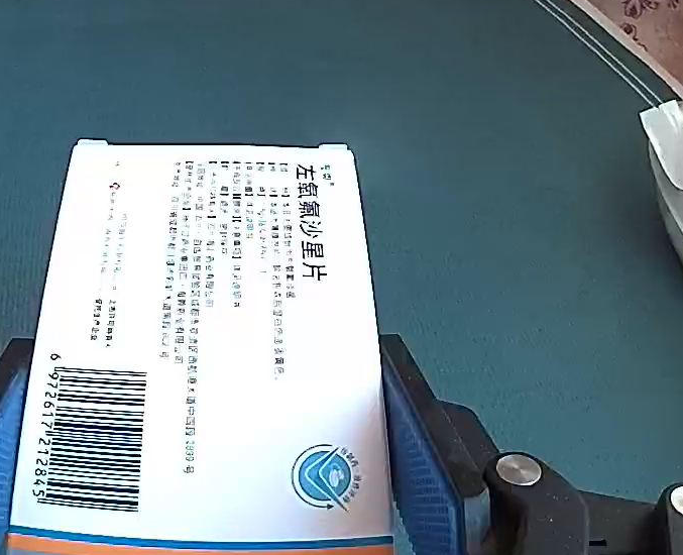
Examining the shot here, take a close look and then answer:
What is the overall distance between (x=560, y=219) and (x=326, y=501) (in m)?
0.247

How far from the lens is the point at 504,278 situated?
0.276 metres

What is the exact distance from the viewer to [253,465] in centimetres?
10.0

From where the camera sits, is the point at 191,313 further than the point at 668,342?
No

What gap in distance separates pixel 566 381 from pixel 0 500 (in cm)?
21.6

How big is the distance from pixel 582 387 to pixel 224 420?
186mm

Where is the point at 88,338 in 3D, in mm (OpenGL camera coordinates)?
(-44, -12, -103)

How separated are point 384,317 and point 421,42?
0.237 m

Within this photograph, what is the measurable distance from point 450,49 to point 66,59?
0.256 m

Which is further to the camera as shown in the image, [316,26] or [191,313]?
[316,26]

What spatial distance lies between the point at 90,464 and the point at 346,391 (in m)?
0.045

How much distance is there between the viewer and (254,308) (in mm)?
113

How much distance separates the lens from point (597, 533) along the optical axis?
7.9 centimetres

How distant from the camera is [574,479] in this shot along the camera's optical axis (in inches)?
8.46

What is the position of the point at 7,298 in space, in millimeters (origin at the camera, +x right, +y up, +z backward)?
(-129, -11, -219)

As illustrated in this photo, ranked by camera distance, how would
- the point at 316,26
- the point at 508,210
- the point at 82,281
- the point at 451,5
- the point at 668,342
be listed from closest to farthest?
the point at 82,281
the point at 668,342
the point at 508,210
the point at 316,26
the point at 451,5

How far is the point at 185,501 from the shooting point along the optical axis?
95 millimetres

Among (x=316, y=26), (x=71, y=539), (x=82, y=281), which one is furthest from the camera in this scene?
(x=316, y=26)

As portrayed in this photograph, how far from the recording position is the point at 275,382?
107 mm

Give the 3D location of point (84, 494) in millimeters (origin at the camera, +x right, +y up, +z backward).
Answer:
(-40, -37, -91)

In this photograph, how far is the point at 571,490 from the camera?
3.22 inches

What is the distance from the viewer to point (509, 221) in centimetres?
30.1

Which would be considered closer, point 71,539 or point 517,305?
point 71,539
